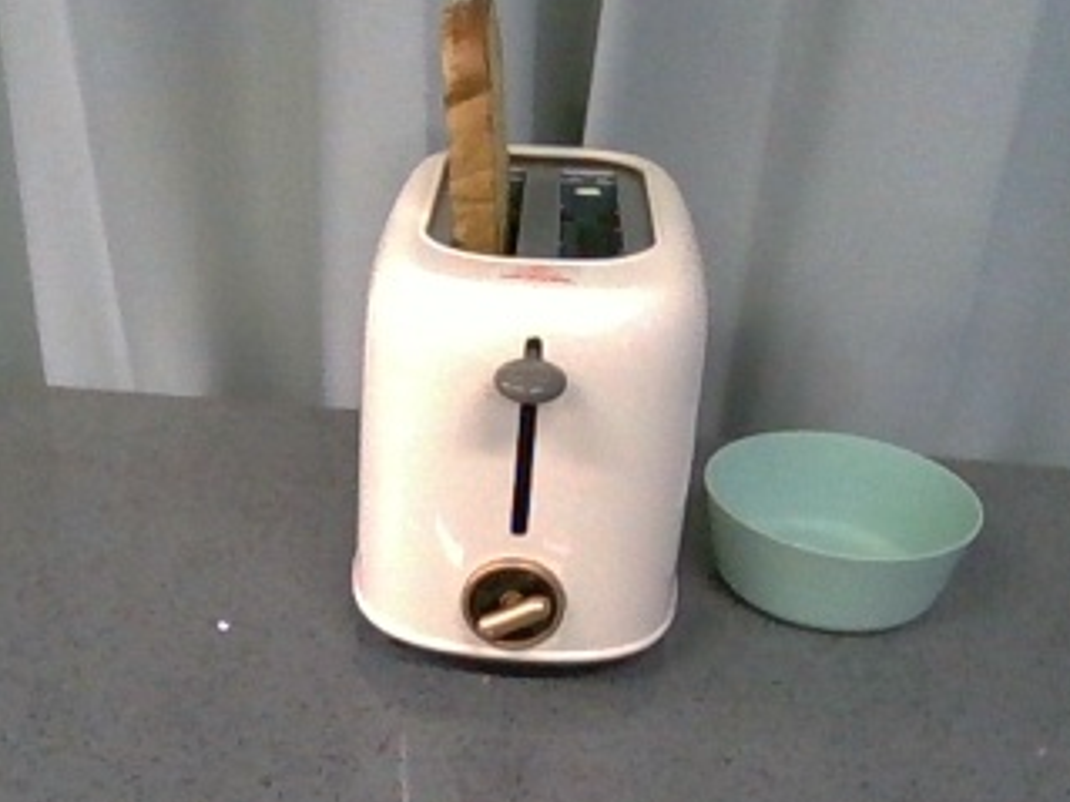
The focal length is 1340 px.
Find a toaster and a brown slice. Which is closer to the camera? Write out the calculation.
Toaster: pixel (528, 374), depth ≈ 44.6 cm
Brown slice: pixel (471, 15), depth ≈ 50.5 cm
Comparison: 44.6 < 50.5
Closer to the camera: toaster
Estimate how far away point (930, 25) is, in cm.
61.8
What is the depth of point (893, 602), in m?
0.563
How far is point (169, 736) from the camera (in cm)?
51.3
